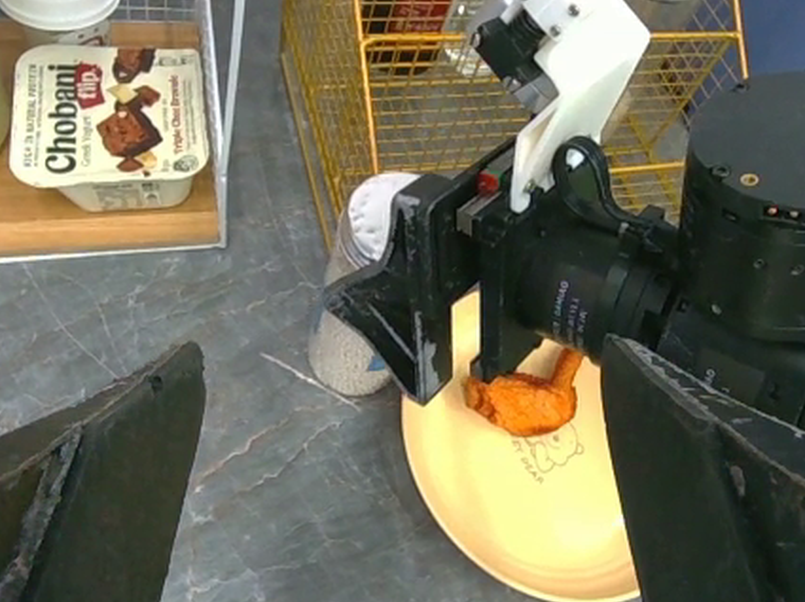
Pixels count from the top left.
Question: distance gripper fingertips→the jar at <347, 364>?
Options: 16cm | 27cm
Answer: 27cm

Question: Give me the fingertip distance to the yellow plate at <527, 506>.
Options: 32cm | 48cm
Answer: 32cm

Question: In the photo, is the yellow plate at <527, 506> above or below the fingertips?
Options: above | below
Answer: below

